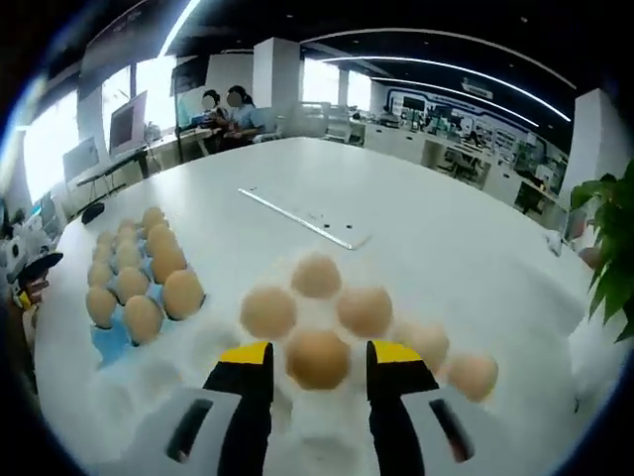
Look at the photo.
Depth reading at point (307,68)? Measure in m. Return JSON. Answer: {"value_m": 4.11}
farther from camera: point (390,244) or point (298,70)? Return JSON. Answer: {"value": "point (298,70)"}
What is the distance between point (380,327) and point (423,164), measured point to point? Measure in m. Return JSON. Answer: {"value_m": 2.60}
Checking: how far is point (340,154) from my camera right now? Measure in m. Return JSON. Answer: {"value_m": 0.69}
